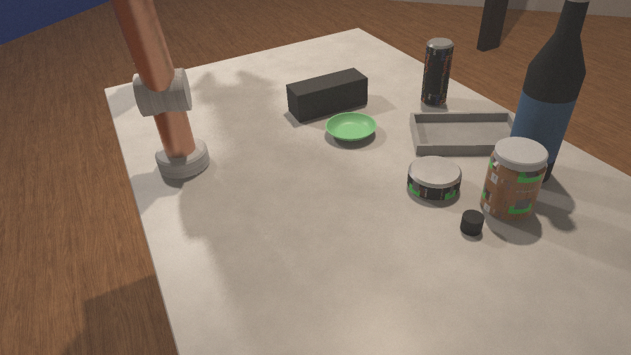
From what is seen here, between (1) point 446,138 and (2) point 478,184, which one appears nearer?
(2) point 478,184

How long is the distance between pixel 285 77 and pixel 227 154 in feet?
1.122

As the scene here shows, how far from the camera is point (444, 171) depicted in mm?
705

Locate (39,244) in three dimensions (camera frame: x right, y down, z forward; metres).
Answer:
(-1.037, 0.250, 1.647)

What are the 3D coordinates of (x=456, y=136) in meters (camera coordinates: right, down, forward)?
(0.271, -0.079, 0.840)

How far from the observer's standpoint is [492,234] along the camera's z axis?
0.640 meters

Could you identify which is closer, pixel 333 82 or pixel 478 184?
pixel 478 184

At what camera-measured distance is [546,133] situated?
0.660m

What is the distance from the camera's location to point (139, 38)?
618 mm

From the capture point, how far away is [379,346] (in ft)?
1.674

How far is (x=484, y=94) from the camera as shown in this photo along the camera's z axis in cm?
237.3

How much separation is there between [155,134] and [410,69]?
0.623m

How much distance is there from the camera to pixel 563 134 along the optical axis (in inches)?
26.37

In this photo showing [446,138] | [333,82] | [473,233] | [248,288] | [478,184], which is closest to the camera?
[248,288]

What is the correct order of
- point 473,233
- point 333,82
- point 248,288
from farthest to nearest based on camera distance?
1. point 333,82
2. point 473,233
3. point 248,288

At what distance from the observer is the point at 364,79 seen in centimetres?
92.3

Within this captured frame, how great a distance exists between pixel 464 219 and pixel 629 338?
0.757 ft

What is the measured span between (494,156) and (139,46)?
1.747ft

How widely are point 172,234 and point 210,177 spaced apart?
0.145 m

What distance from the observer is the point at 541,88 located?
0.627 m

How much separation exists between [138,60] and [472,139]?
1.960 feet

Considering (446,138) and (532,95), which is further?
(446,138)

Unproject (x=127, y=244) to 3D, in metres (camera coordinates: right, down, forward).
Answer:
(-0.694, 0.249, 1.619)
